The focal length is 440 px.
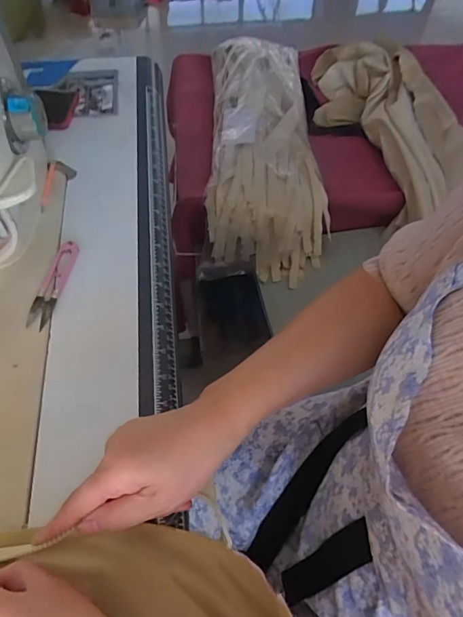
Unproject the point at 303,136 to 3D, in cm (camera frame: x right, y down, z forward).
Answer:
(13.9, -33.3, 85.4)

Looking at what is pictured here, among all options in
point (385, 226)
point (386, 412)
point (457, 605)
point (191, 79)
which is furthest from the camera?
point (191, 79)

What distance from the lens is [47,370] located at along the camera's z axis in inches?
15.51

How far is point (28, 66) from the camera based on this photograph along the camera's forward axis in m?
0.645

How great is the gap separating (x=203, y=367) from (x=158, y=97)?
721 millimetres

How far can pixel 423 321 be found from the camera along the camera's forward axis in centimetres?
27.3

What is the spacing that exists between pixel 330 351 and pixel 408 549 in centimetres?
14.4

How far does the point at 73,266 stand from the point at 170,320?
4.56 inches

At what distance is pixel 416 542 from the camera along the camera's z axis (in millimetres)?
243

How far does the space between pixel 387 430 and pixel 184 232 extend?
64.8cm

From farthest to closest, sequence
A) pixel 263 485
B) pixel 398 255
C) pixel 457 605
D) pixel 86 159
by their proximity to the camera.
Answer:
1. pixel 86 159
2. pixel 263 485
3. pixel 398 255
4. pixel 457 605

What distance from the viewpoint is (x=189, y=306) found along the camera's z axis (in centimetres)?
109.0

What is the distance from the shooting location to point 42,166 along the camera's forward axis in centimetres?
51.6

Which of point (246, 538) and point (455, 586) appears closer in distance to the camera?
point (455, 586)

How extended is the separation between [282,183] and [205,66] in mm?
422

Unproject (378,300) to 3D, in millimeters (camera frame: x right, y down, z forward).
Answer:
(122, -6, 367)

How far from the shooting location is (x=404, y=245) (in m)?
0.357

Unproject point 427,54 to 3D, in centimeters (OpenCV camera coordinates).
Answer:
(47.1, -61.1, 106.1)

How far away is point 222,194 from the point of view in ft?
2.420

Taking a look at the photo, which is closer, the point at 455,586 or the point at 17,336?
the point at 455,586

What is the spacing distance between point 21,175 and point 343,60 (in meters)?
0.835

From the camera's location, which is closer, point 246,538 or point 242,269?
point 246,538

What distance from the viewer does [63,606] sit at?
23.9 cm
